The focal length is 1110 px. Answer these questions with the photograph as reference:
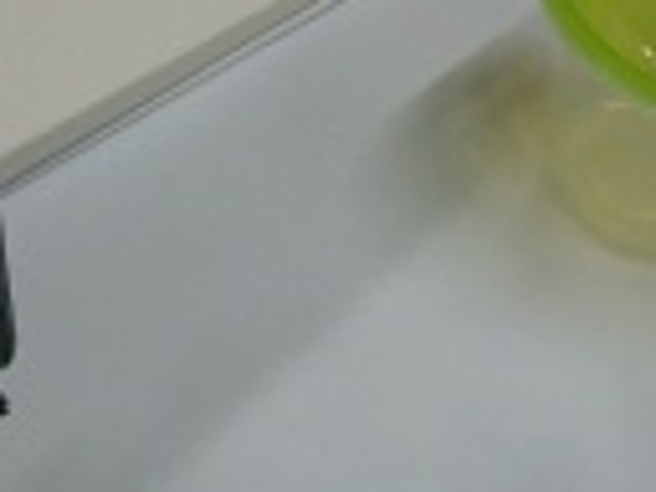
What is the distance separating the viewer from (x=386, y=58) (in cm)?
34.2

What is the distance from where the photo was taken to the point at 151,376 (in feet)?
0.816

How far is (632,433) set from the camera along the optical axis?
0.251 meters

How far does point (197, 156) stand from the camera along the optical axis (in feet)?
0.984

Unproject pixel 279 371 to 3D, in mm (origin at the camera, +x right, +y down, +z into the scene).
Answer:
(-10, 27, 253)

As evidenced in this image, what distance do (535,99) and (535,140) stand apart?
2.1 cm

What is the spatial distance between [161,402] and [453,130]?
124mm

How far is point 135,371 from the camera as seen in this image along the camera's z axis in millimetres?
249

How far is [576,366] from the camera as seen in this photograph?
0.863 ft

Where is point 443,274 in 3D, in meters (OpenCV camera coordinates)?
(0.029, 0.007, 0.279)

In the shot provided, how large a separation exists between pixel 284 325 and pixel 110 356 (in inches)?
1.55

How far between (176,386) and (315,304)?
0.039m

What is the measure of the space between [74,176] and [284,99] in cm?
6.6

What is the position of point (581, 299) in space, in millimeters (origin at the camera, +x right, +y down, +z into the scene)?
(64, 13, 278)

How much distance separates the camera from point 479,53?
349 mm

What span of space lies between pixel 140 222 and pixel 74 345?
40 mm

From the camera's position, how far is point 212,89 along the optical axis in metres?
0.321

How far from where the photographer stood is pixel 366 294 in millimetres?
272
